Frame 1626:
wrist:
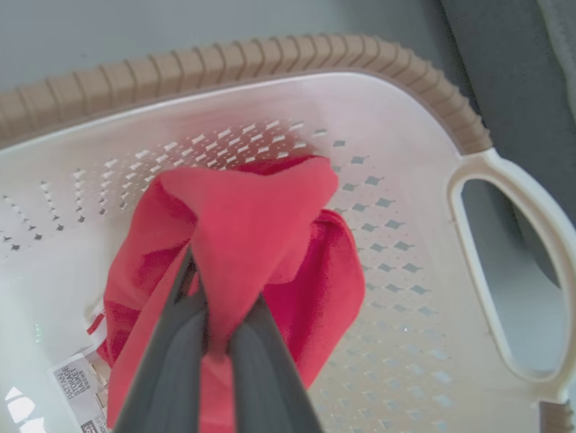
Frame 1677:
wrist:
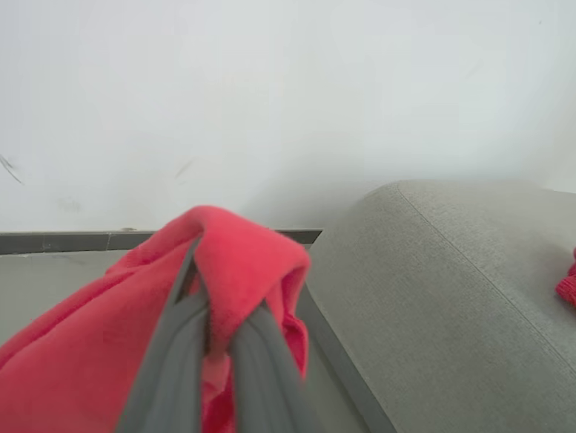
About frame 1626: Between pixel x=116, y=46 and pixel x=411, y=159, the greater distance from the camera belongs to pixel x=116, y=46.
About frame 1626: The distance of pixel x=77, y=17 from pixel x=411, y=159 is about 27 cm.
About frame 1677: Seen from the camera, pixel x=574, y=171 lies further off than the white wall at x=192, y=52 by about 99 cm.
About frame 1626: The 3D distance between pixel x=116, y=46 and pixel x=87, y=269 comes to 17 cm.
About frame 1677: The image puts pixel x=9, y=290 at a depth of 51 cm.
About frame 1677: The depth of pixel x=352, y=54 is 63 cm.
